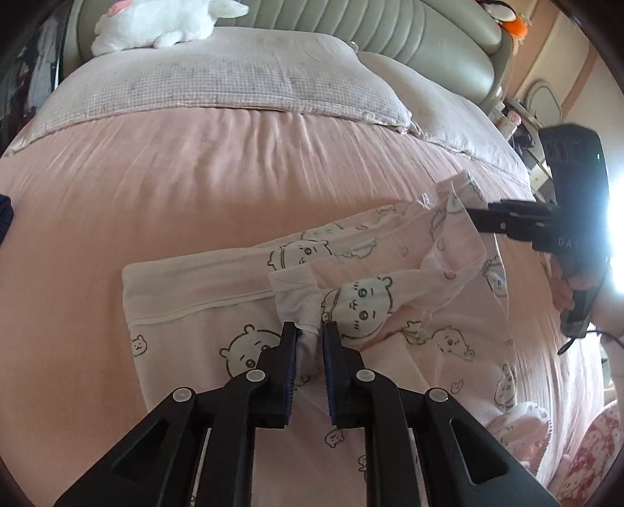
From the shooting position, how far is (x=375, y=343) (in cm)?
13.0

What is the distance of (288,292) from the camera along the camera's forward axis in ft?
0.408

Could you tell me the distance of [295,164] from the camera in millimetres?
198

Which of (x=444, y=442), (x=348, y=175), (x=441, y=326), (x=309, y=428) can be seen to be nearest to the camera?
(x=444, y=442)

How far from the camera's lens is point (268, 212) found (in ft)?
0.542

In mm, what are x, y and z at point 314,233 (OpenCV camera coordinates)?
(4, -20, 165)

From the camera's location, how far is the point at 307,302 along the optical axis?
121 mm

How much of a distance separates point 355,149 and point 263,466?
0.921ft

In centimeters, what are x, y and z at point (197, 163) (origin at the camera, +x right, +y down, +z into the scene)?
(-9.2, -8.2, 17.0)

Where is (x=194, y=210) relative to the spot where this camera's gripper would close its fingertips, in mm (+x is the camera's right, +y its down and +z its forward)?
(-78, -71, 18)

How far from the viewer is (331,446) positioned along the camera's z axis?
0.323 feet

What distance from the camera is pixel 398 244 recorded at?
0.166 meters

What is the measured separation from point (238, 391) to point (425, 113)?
48.2cm

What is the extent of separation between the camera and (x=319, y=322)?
0.379ft

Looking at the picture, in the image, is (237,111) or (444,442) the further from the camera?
(237,111)

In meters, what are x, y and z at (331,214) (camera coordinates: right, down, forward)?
(0.017, -0.037, 0.180)

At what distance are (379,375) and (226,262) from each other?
100 millimetres

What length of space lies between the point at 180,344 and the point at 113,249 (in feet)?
0.266

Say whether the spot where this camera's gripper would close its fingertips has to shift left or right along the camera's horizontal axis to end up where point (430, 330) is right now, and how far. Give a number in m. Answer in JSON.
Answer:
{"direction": "right", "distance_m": 0.085}

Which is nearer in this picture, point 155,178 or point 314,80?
point 155,178

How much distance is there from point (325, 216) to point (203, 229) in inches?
3.50

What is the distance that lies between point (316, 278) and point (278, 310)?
0.105 ft

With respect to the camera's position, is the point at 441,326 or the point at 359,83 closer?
the point at 441,326

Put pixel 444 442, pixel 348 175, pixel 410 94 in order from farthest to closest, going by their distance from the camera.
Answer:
1. pixel 410 94
2. pixel 348 175
3. pixel 444 442

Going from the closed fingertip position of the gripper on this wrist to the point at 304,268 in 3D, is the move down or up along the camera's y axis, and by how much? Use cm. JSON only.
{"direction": "up", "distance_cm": 3.2}

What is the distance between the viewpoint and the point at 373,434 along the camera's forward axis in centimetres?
5.2

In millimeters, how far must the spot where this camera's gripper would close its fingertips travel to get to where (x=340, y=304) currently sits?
23
